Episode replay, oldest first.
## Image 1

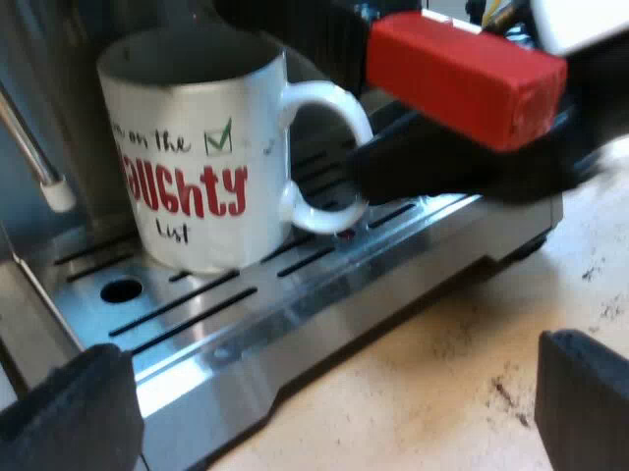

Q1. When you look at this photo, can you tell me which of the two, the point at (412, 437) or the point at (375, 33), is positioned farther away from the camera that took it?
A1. The point at (412, 437) is the farther one.

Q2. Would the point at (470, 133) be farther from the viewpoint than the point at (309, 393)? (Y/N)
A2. N

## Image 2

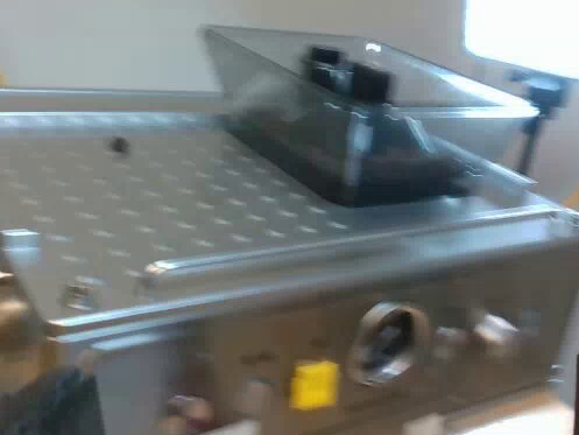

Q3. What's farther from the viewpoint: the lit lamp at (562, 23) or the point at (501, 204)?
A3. The lit lamp at (562, 23), by depth.

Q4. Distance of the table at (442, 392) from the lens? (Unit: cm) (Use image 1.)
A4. It's about 30.2 centimeters away.

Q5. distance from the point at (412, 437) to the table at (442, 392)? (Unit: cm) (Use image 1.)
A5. Roughly 3.2 centimeters in a straight line.

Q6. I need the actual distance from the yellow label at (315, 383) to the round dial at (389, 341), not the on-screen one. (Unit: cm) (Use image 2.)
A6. It's about 4.6 centimeters.

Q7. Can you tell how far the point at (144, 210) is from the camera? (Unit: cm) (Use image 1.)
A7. Depth: 27.5 centimeters.

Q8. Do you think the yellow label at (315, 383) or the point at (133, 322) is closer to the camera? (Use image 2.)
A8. The point at (133, 322) is closest.

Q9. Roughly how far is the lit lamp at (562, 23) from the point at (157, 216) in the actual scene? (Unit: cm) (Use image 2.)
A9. Straight line: 69.1 centimeters.

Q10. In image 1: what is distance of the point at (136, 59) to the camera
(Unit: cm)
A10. About 26.6 centimeters from the camera.

